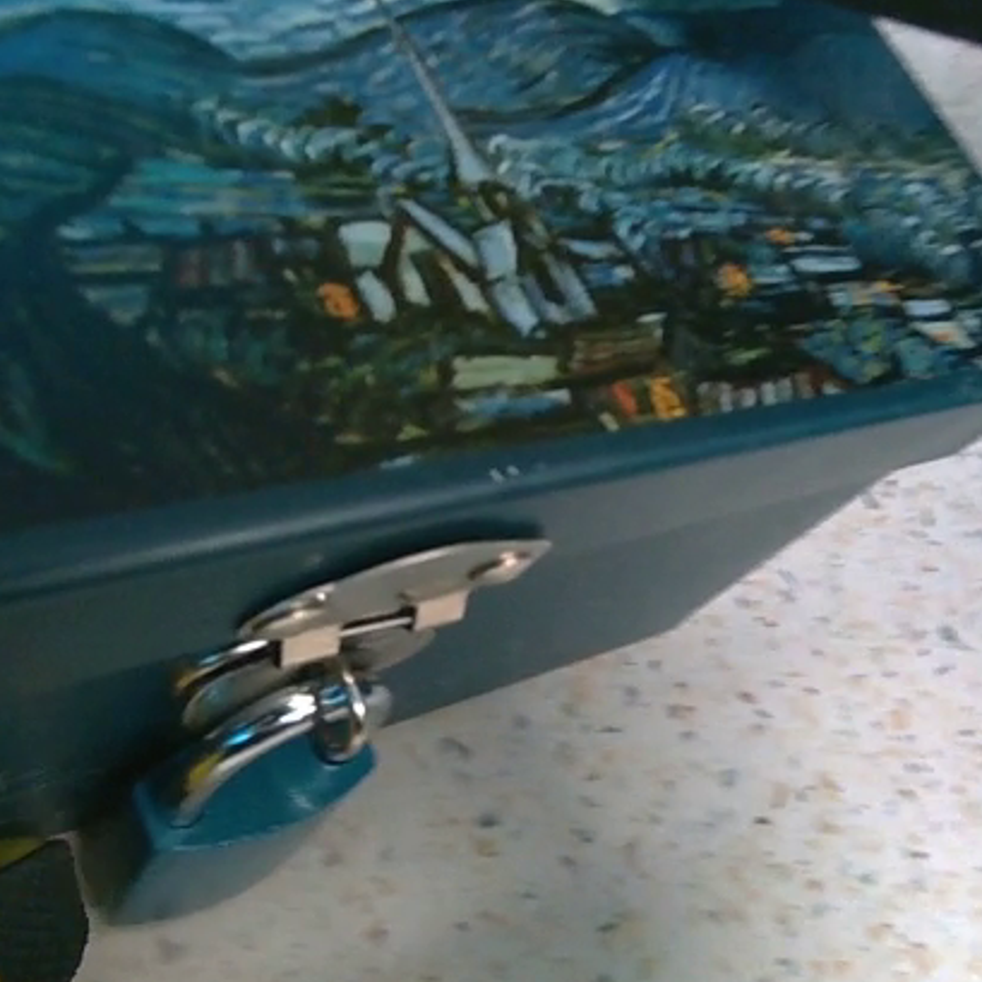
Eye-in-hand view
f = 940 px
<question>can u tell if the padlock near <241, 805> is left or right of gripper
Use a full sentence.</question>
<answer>Horizontally, the padlock near <241, 805> is offset from the gripper to the left.</answer>
